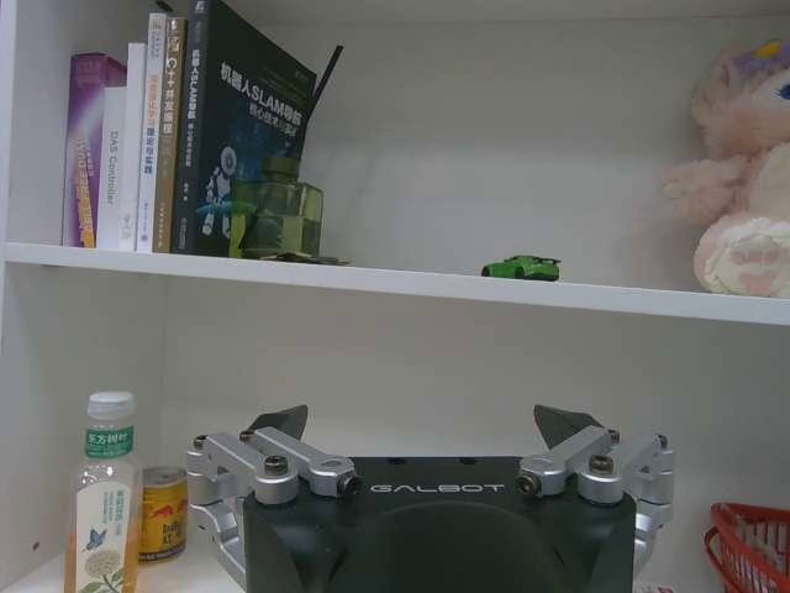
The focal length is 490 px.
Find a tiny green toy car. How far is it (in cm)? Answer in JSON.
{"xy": [521, 267], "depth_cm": 42.0}
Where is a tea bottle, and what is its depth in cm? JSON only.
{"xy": [105, 496], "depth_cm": 45.0}
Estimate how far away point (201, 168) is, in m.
0.48
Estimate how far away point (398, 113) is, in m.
0.62
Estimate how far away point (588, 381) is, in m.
0.58
